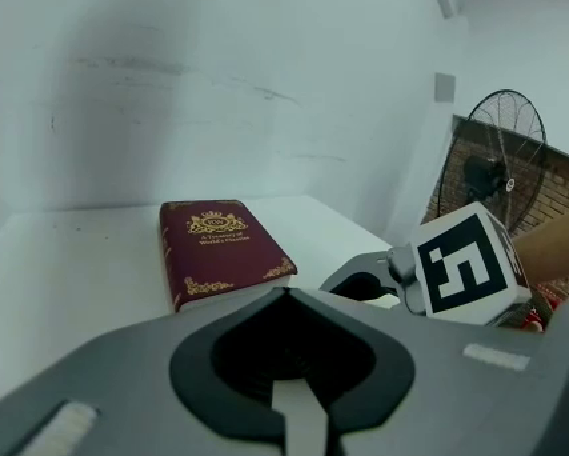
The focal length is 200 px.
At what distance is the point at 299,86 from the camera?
17.37 inches

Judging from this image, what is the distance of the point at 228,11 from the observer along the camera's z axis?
249 mm

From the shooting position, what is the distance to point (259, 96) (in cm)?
39.8

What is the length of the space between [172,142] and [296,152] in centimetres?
34.1

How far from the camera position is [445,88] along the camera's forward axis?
3.048 feet

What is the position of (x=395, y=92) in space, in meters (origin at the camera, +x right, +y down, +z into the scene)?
(0.508, -0.593, 0.713)

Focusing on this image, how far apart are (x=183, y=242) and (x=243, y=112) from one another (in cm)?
31.5

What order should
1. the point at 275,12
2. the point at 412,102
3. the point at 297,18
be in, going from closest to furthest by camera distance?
the point at 275,12 → the point at 297,18 → the point at 412,102

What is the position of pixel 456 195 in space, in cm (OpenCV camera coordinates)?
(130.0, -20.3, 124.2)

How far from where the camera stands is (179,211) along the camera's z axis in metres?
0.32

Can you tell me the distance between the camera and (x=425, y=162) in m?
1.27

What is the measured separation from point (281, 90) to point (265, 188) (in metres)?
0.27

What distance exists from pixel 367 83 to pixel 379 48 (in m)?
0.15

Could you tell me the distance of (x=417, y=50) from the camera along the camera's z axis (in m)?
0.67

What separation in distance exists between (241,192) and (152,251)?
11.12 inches

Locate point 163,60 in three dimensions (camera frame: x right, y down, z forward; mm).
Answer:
(-219, -290, 248)

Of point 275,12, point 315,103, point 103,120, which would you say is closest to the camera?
point 103,120

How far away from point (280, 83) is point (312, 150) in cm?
23.2

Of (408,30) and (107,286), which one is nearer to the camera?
(107,286)

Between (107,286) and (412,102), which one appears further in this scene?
(412,102)

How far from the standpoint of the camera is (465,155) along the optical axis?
1.14 metres

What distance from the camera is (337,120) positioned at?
59.1 cm

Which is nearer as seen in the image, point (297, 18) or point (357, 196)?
point (297, 18)
